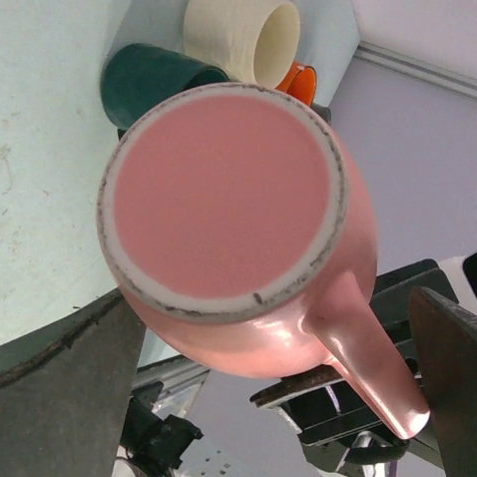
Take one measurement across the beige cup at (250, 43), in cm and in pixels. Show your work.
True size ≈ 12.2 cm
Edges: (184, 43), (297, 43)
Size in pixels = 297 − 184 = 113 px
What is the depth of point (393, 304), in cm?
21.1
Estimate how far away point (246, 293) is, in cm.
8.3
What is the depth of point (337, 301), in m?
0.091
